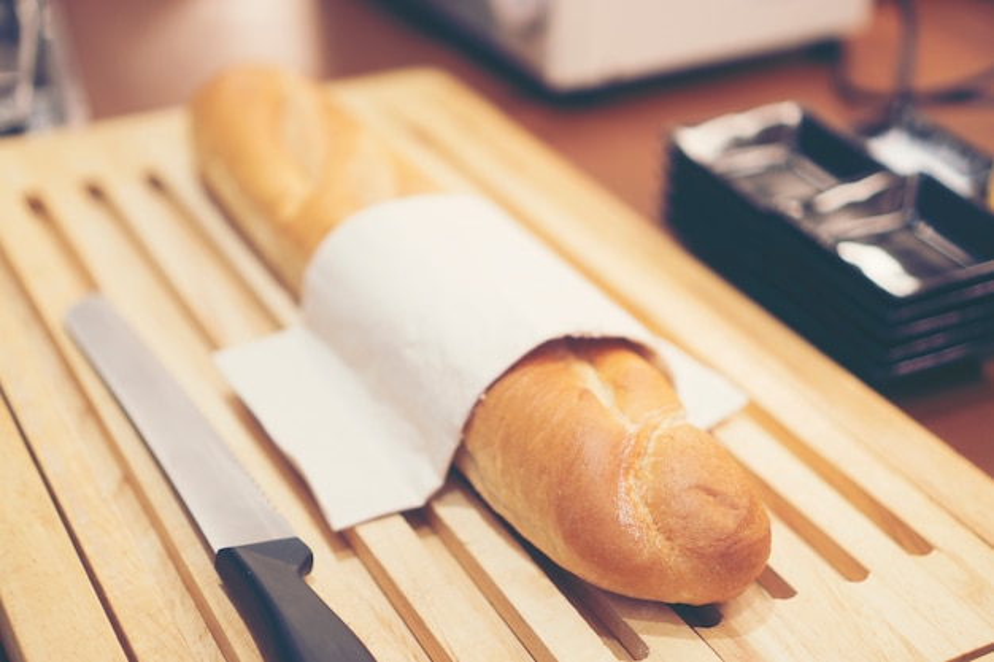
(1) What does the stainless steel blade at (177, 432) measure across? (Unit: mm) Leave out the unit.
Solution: 27
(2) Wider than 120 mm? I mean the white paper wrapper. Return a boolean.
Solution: True
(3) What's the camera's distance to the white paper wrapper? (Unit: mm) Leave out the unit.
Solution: 841
